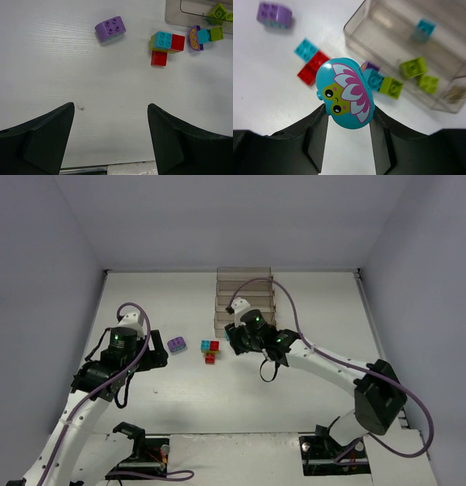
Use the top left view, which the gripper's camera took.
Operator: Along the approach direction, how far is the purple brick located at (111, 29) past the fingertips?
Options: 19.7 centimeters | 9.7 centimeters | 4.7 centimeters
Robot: 19.7 centimeters
